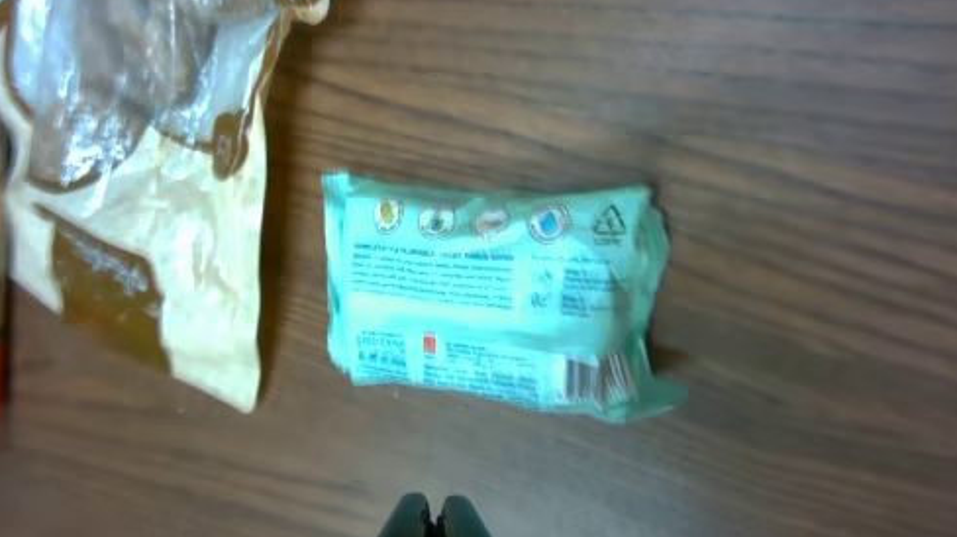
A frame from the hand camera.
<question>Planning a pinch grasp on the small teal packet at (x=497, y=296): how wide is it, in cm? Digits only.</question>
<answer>6.7</answer>
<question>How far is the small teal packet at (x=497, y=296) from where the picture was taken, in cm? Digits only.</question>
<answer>20.0</answer>
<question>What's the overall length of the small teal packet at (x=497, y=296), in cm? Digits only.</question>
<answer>10.9</answer>
